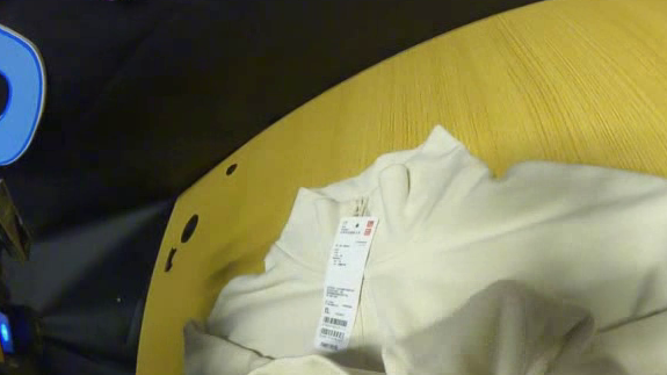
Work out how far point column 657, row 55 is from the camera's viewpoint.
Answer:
23.1 centimetres
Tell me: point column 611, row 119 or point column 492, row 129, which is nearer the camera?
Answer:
Point column 611, row 119
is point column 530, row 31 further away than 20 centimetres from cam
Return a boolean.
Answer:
True
